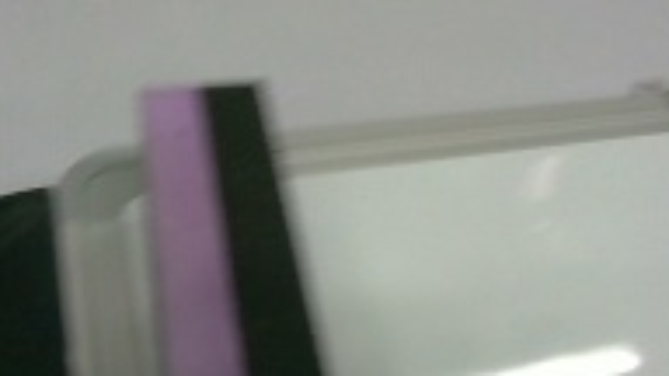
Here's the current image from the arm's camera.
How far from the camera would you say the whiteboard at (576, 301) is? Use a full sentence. The z-distance from the camera to the whiteboard at (576, 301) is 21.0 cm.
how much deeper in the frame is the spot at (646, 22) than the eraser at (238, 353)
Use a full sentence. Along the optical axis, the spot at (646, 22) is offset behind the eraser at (238, 353) by 18.9 cm.
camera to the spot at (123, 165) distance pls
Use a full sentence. The camera sees the spot at (123, 165) at a depth of 21.6 cm.
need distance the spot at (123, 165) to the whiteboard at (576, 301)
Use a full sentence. The actual distance between the spot at (123, 165) and the whiteboard at (576, 301) is close to 13.3 cm.
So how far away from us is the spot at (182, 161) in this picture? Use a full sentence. From where the picture was taken, the spot at (182, 161) is about 15.5 cm away.
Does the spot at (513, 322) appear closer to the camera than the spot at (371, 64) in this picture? Yes.
